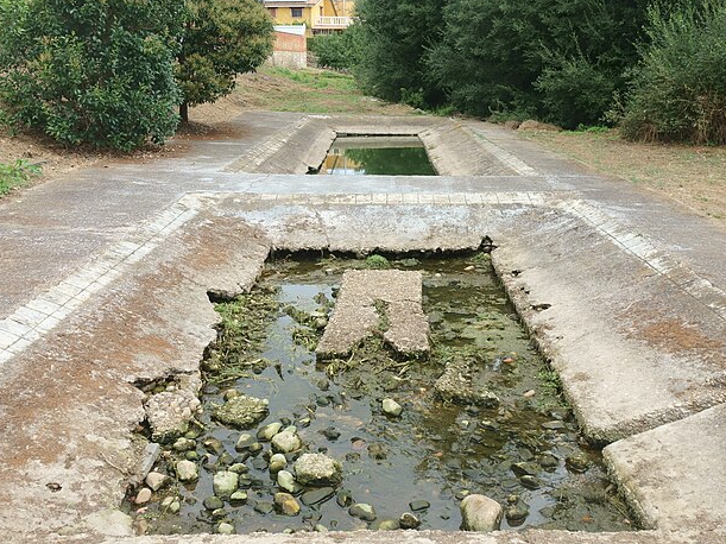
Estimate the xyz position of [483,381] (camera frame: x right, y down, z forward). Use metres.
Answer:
(1.13, 1.04, 6.98)

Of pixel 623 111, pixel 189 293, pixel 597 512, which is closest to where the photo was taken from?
pixel 597 512

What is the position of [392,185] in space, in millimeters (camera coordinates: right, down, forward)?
(520, -1501, 12933)

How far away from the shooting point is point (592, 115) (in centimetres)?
2337

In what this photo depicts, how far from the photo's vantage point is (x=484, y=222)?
1136cm

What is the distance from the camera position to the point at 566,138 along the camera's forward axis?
20827 mm

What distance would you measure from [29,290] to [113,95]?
28.2 feet

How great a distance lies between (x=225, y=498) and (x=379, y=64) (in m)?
32.0

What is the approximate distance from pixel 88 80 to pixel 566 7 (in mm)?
14677

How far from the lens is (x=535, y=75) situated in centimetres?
2673

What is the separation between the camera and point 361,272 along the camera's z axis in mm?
9755

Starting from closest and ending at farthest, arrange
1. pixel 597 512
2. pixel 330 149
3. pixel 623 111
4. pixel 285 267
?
1. pixel 597 512
2. pixel 285 267
3. pixel 623 111
4. pixel 330 149

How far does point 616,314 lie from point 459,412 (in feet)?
6.79

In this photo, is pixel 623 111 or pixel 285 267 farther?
pixel 623 111

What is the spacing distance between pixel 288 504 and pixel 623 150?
14820mm

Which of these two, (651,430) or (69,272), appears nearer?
(651,430)

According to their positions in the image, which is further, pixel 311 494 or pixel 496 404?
pixel 496 404

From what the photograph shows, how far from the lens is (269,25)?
63.0 feet

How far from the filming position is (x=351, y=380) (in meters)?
6.97

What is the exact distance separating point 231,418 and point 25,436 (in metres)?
1.68

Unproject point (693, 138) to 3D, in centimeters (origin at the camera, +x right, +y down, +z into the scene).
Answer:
(798, -323, 1772)

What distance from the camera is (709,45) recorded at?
16.5m

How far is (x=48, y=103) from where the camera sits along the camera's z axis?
1482 cm
